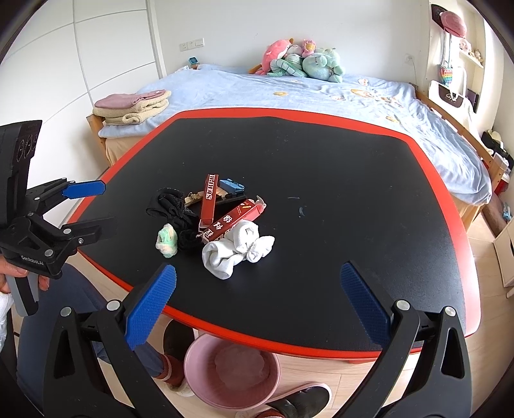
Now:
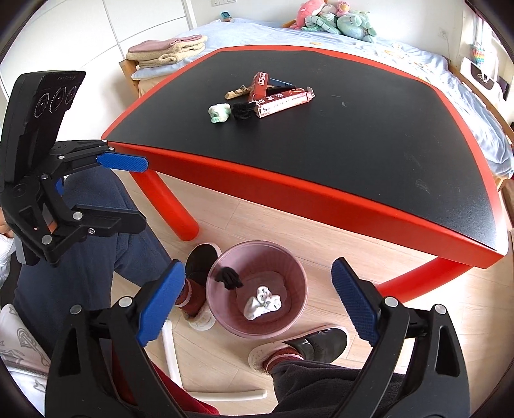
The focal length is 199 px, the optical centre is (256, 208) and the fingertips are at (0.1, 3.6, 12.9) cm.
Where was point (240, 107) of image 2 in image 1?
[188, 236]
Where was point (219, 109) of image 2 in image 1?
[166, 238]
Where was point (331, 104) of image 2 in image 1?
[287, 212]
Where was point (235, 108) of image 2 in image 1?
[183, 237]
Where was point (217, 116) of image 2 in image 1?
[164, 248]
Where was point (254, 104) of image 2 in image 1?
[201, 237]
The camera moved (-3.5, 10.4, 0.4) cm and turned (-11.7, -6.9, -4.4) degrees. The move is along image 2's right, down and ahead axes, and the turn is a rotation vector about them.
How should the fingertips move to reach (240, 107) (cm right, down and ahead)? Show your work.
Match in image 1: (188, 236)
Lens distortion: too large to triangulate
Depth by eye ≈ 21.3 cm
Right of the camera ≈ -1.9 cm
Down from the camera ≈ -11.9 cm
From the fingertips = (right, down, depth) - fingertips = (-1.9, -11.9, 21.3) - (0.1, 3.6, 12.9) = (-2.0, -15.5, 8.4) cm
Between the fingers? no
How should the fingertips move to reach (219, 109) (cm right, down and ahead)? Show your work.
Match in image 1: (166, 238)
Lens distortion: too large to triangulate
Depth by eye ≈ 21.5 cm
Right of the camera ≈ -4.5 cm
Down from the camera ≈ -11.9 cm
From the fingertips = (right, down, depth) - fingertips = (-4.5, -11.9, 21.5) - (0.1, 3.6, 12.9) = (-4.6, -15.5, 8.6) cm
Between the fingers? no
